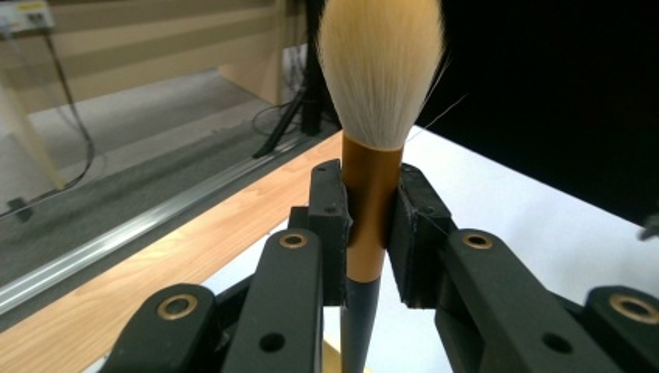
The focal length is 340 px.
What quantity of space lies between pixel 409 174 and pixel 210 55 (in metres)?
1.687

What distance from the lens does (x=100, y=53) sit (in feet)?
4.029

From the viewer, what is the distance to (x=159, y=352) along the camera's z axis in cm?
5.0

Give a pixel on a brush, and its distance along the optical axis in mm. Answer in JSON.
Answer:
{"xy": [370, 156], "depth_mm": 86}

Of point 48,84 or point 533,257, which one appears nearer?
point 533,257

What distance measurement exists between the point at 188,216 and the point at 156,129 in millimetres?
700

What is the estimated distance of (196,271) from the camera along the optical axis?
1.297ft

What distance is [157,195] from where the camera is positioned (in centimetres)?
140.5

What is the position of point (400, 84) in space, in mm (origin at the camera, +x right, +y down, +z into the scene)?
(15, -22, 73)

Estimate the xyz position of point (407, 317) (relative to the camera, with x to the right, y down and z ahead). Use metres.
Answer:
(0.084, 0.141, 0.362)

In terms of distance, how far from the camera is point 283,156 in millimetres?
1685

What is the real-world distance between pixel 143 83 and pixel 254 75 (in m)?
0.806

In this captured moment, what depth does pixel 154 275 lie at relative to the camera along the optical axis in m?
0.383

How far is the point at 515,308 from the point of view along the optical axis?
0.055m

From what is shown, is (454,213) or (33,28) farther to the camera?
(33,28)

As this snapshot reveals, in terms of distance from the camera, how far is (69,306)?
1.134 ft

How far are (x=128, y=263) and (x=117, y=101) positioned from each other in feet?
6.222

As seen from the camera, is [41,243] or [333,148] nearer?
[333,148]
